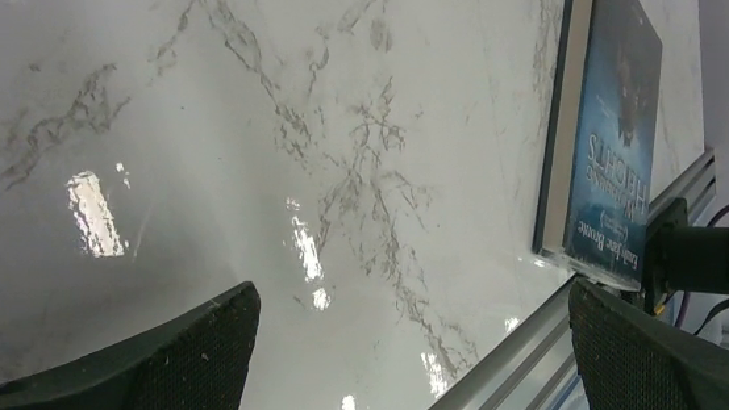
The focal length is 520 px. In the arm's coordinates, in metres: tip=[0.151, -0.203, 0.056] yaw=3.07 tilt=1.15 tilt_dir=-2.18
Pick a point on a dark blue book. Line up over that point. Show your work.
Dark blue book: pixel (603, 111)
Where the gripper would land: (300, 282)
Gap right in the image ≈ 0.226 m
Gap up in the image ≈ 0.100 m
Image right, in the arm's axes = (cos(yaw), sin(yaw)) = (cos(3.07), sin(3.07)) = (-0.997, 0.072)
Image up, in the arm's axes = (-sin(yaw), cos(yaw)) = (-0.072, -0.997)
Move = gap right · image right + gap up · image up = 0.226 · (-0.997, 0.072) + 0.100 · (-0.072, -0.997) = (-0.233, -0.083) m
Goal = tip + move = (0.151, -0.203) + (-0.233, -0.083) = (-0.082, -0.286) m
Length of the move = √((-0.233)² + (-0.083)²) = 0.247 m
Lined up to begin with (within 0.02 m)? 0.247 ≥ 0.02, so no
